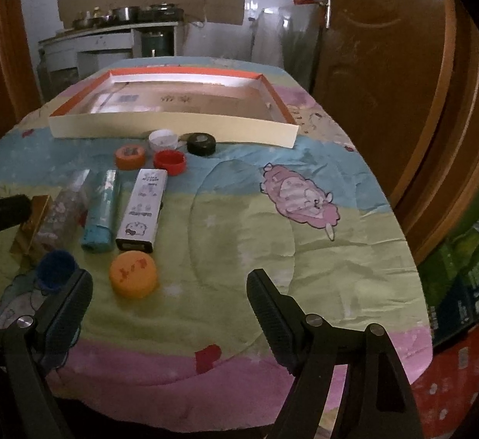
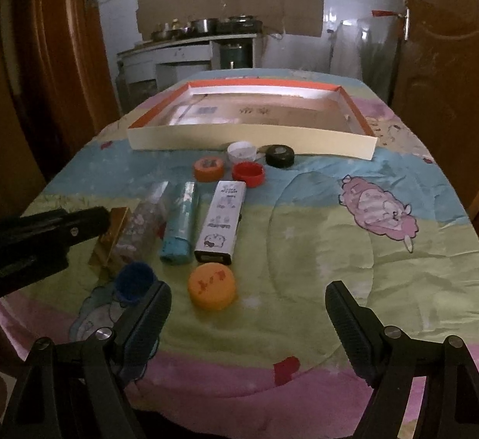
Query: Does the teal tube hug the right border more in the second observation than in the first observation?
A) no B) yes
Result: B
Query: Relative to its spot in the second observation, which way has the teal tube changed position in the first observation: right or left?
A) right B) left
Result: B
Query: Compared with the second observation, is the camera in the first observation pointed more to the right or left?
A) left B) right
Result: B
